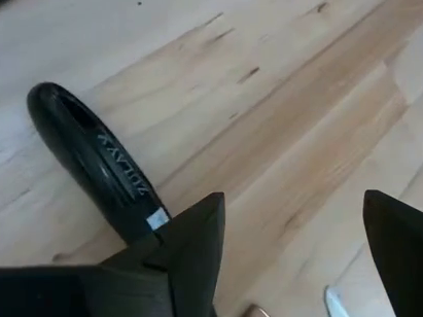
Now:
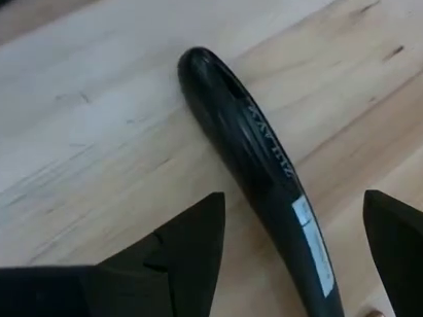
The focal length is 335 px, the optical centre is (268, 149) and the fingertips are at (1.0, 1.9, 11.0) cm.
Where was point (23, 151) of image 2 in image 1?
out of view
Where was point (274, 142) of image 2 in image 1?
[128, 165]
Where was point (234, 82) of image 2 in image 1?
[85, 113]
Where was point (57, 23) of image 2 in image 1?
out of view
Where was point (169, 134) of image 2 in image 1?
[25, 166]
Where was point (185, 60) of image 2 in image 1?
[34, 95]
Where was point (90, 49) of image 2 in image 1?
out of view
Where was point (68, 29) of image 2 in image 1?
out of view
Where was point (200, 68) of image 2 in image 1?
[49, 102]
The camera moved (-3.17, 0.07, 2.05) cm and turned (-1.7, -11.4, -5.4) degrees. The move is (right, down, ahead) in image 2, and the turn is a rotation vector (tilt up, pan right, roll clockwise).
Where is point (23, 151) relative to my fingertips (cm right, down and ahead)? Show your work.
In image 1: out of view, so can't triangulate
Depth by eye ≈ 11.6 cm
Right of the camera = (x - centre x) · depth / focal length = (23 - 268) · 11.6 / 335 = -8.5 cm
Down from the camera = (y - centre y) · depth / focal length = (151 - 149) · 11.6 / 335 = 0.1 cm
Offset = (right, down, depth) - fingertips = (-8.5, 0.1, 11.6) - (1.0, 1.9, 11.0) = (-9.5, -1.8, 0.6) cm
Would the fingertips close on that exact spot? no
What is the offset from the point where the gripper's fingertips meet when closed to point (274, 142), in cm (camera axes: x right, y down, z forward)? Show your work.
In image 1: (128, 165)
Lens distortion: small
Corrected for the turn = (128, 165) rotated by (1.7, 11.4, 5.4) degrees = (201, 145)
Disparity in x = 201 - 274 = -73 px
Pixels from centre = 201 - 268 = -67 px
Depth = (focal length · move right - pixels from centre · move ahead) / disparity = (335 · (-3.17) - (-67) · 2.05) / (-73) = (-1061.95 - (-137.35)) / (-73) = -924.6 / (-73) = 12.7 cm
Right of the camera = (x - centre x) · depth / focal length = (274 - 268) · 12.7 / 335 = 0.2 cm
Down from the camera = (y - centre y) · depth / focal length = (142 - 149) · 12.7 / 335 = -0.3 cm
Offset = (right, down, depth) - fingertips = (0.2, -0.3, 12.7) - (1.0, 1.9, 11.0) = (-0.8, -2.2, 1.7) cm
Would the fingertips close on that exact spot? no
